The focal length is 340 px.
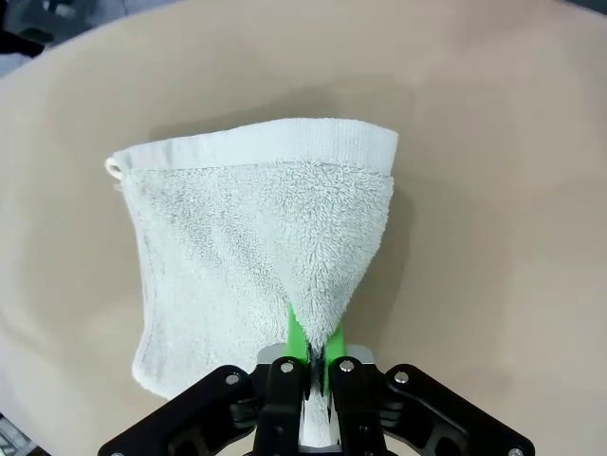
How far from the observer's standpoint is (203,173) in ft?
0.52

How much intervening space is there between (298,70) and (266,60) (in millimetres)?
21

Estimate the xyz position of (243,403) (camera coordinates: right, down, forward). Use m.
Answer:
(-0.018, 0.049, 0.092)

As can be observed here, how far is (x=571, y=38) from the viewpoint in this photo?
0.13m

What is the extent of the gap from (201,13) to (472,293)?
24.3 centimetres

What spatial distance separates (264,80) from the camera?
0.19 meters

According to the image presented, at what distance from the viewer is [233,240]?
6.14 inches

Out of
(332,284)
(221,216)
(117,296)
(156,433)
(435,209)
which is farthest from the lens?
(117,296)

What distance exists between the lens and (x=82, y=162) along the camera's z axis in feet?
0.77

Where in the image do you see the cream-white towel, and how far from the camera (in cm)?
[247, 237], 15.1 cm

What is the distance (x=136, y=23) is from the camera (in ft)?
0.65

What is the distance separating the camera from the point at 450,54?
157mm

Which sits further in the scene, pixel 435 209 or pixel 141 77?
pixel 141 77

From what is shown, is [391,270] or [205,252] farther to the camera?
[391,270]

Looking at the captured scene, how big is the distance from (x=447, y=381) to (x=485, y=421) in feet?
0.45

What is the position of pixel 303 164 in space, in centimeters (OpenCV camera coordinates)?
(0.0, -2.8, 13.2)

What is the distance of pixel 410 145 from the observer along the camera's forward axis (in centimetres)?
17.4

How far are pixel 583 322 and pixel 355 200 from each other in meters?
0.18
